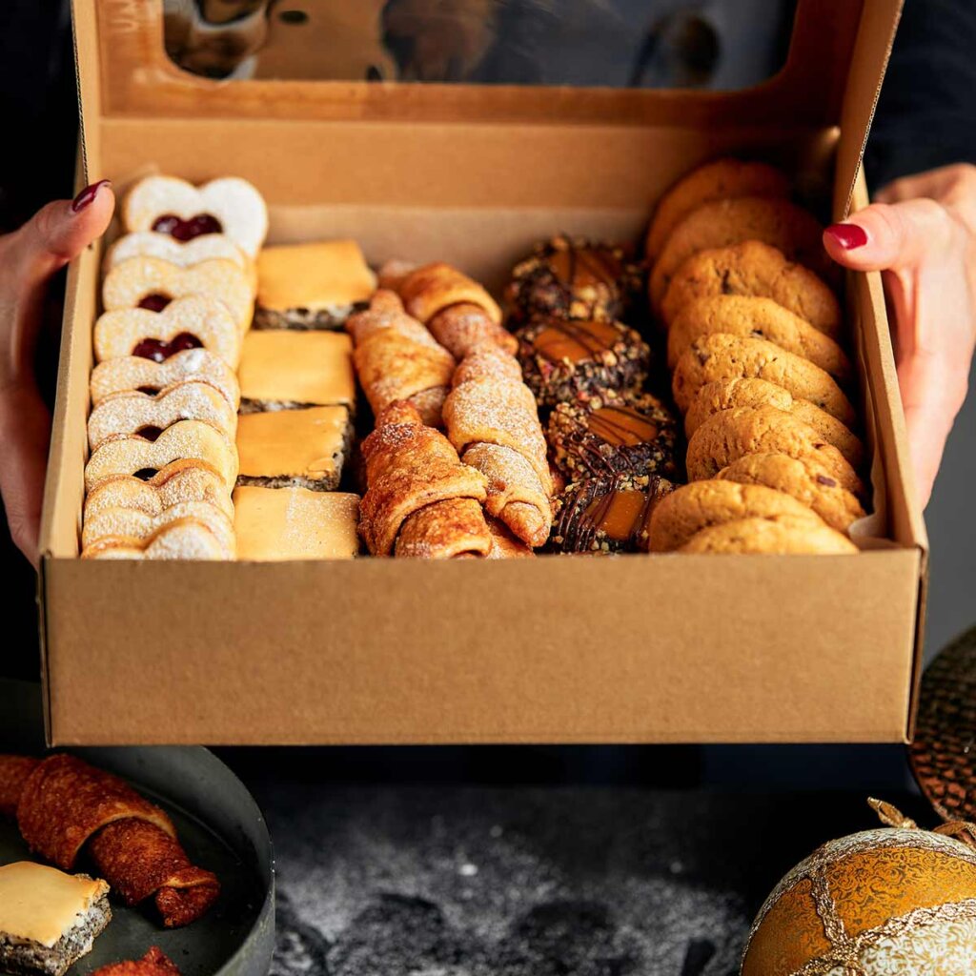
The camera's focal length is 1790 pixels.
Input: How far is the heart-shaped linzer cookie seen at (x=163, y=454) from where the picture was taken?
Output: 55.5 cm
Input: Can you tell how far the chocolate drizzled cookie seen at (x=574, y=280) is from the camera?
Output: 64.9 cm
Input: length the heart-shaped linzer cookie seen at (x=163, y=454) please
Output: 4.7 cm
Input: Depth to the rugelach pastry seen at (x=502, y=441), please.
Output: 57.1 cm
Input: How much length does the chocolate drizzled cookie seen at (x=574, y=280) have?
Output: 4.8 cm
